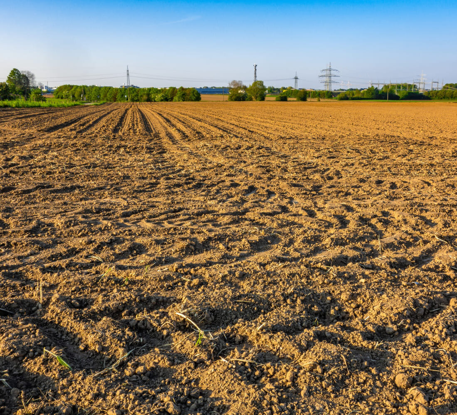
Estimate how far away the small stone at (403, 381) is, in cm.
235.4
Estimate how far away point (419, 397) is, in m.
2.244
